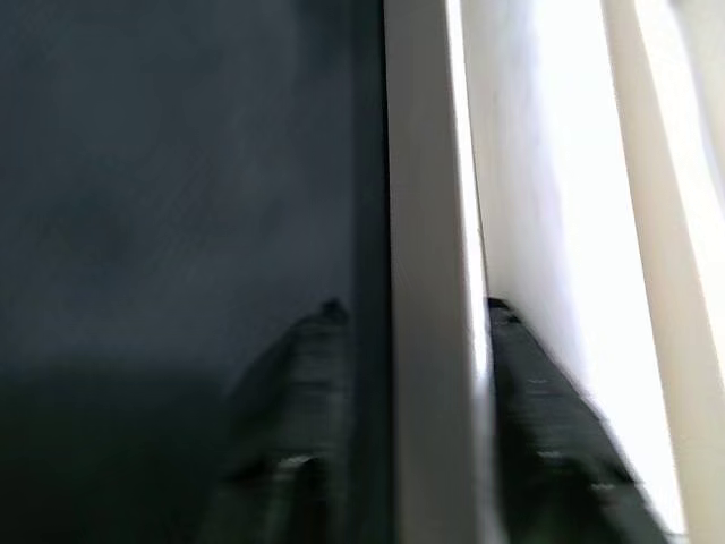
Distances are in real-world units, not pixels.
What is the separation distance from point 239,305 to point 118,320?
28 mm

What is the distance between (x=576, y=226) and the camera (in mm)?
96

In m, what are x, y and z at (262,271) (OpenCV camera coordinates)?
(-0.028, 0.000, 0.123)

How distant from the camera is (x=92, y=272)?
0.110m

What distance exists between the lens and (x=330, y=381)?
7.2 cm

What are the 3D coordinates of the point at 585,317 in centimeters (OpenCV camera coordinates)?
(4.3, 0.9, 9.1)

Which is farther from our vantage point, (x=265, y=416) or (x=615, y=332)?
(x=615, y=332)

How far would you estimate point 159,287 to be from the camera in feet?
0.371

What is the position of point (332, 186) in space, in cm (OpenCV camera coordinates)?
(-1.0, -2.5, 13.7)

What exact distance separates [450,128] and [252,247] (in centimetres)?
6.1

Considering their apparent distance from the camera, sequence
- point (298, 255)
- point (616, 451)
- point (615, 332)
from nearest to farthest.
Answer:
point (616, 451) < point (615, 332) < point (298, 255)

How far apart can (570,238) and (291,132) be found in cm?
8.7

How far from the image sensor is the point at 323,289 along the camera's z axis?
127 mm

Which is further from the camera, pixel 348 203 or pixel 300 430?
pixel 348 203

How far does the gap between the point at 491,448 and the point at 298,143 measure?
0.101 m

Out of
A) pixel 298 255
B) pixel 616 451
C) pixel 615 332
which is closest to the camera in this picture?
pixel 616 451

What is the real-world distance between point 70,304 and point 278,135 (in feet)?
0.235

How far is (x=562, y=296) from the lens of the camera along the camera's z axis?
0.092 metres

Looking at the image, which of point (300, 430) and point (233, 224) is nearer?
point (300, 430)

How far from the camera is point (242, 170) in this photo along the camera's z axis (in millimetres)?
131

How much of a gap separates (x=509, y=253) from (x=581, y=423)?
1.54 inches

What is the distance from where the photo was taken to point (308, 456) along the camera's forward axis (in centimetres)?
6.6

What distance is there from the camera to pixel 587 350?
0.088m
